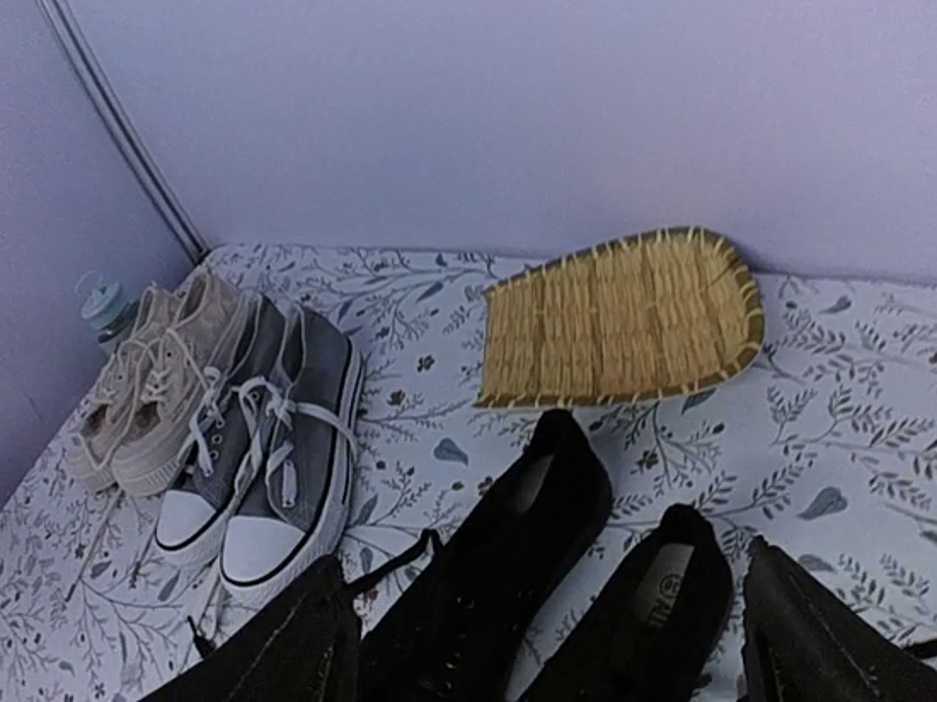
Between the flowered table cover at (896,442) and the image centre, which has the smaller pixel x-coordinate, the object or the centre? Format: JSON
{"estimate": "the centre"}
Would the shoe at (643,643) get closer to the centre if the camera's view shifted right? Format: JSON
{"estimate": "yes"}
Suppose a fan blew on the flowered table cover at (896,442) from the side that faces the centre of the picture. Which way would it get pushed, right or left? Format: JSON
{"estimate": "right"}
